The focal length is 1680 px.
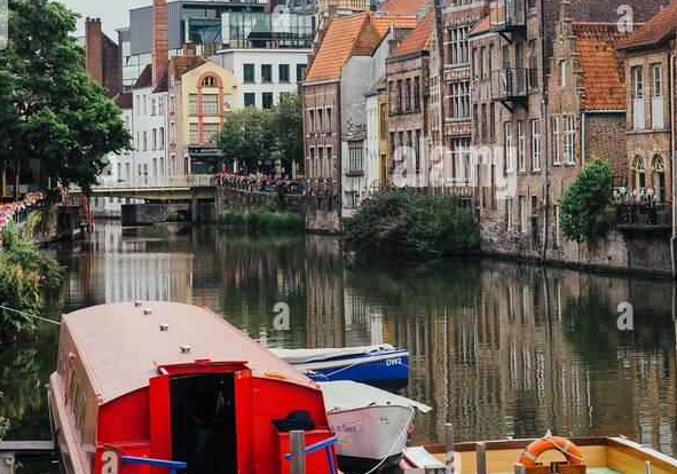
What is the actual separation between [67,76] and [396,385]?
3873 cm

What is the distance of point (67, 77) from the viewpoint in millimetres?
65576

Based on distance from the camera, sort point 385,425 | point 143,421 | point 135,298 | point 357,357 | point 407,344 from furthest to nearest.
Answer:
point 135,298
point 407,344
point 357,357
point 385,425
point 143,421

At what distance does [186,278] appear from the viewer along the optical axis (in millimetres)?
58770

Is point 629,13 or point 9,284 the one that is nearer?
point 9,284

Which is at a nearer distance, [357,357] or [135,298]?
[357,357]

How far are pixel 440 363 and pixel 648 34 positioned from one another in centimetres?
2615

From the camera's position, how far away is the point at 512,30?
6617 centimetres

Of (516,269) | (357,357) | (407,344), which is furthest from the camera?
(516,269)

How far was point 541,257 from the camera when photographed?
203 feet

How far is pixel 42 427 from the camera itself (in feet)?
86.4

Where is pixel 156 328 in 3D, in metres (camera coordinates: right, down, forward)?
(-2.29, 1.15, 21.41)

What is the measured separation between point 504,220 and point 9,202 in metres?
19.3

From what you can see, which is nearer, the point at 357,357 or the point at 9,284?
the point at 357,357

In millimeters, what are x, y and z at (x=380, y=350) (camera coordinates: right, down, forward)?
(759, 2035, 30039)

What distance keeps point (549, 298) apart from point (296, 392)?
101ft

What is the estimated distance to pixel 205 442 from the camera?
17452mm

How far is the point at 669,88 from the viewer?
5357 centimetres

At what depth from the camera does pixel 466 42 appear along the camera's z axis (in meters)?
73.0

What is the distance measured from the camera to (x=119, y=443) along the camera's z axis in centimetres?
1688

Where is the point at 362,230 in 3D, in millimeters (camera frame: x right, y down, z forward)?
(1002, -261, 69723)

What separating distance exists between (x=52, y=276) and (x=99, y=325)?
76.2 feet

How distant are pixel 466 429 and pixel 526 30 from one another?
139 ft
